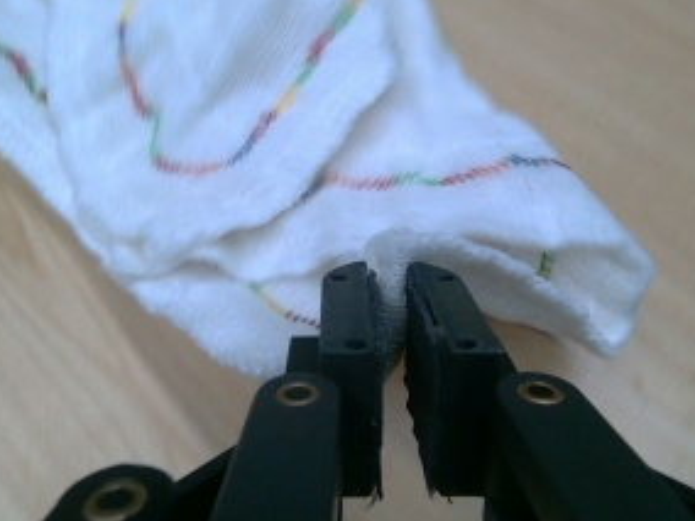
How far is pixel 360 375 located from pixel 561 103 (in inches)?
6.59

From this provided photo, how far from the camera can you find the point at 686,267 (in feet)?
0.56

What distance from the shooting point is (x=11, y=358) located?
148 mm

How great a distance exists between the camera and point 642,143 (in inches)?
7.66

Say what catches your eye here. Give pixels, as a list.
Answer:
- cloth [316,123]

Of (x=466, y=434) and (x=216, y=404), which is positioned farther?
(x=216, y=404)

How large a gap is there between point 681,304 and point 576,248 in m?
0.07

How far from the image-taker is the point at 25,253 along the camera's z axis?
163 mm

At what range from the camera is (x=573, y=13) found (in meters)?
0.23

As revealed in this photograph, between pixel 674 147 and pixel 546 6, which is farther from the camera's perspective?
pixel 546 6

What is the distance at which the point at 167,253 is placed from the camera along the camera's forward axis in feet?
0.44

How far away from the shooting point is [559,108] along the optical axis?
0.658 feet

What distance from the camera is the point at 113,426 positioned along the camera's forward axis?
0.14 m

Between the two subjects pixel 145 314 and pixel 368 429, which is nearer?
pixel 368 429

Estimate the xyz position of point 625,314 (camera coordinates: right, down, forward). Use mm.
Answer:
(67, 13, 128)

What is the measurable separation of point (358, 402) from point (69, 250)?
0.416 ft

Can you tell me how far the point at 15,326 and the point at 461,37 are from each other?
0.623 feet

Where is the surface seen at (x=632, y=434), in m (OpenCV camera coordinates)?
(0.080, 0.049, 0.148)
